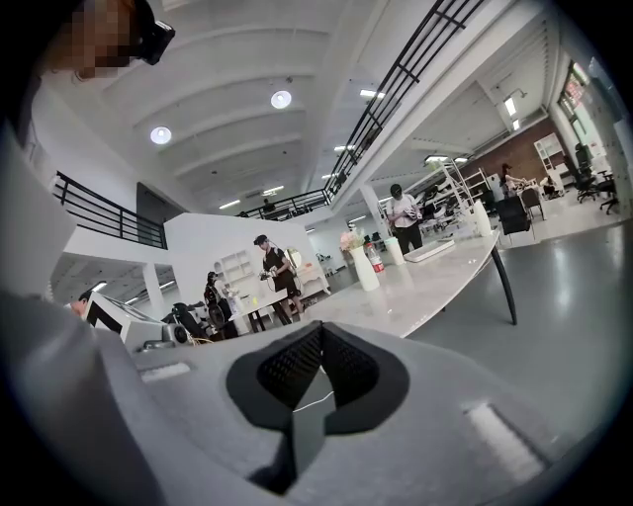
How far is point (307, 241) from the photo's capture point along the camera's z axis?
4221 mm

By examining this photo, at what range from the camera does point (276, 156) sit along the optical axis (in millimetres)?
6396

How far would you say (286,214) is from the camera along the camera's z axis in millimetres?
6227

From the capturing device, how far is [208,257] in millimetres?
3436

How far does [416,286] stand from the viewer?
1.790ft

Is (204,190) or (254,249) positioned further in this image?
(204,190)

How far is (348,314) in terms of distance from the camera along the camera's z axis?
22.98 inches

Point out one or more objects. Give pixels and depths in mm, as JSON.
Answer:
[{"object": "vase", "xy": [365, 270], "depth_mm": 759}]

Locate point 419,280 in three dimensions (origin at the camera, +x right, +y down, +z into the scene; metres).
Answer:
(0.444, 0.141, 0.585)

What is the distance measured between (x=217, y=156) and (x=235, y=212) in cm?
427.0

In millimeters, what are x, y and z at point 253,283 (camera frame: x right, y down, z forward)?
(-1705, 896, 3625)

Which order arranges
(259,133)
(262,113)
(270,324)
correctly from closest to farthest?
(270,324) → (262,113) → (259,133)

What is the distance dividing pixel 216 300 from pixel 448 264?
348.7 centimetres

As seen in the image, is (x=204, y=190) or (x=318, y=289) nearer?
(x=318, y=289)

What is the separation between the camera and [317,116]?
14.373ft

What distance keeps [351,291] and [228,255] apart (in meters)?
3.717

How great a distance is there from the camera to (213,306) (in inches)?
98.95

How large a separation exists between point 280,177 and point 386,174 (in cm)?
593.2
